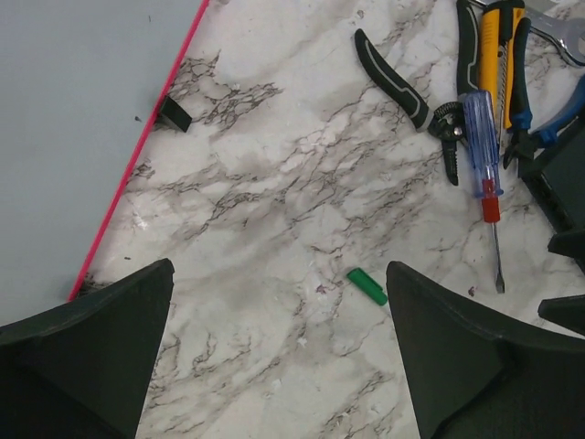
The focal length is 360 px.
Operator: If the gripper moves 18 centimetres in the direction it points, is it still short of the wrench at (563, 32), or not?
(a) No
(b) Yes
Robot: (b)
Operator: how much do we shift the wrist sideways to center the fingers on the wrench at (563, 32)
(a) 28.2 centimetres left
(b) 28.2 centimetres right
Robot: (b)
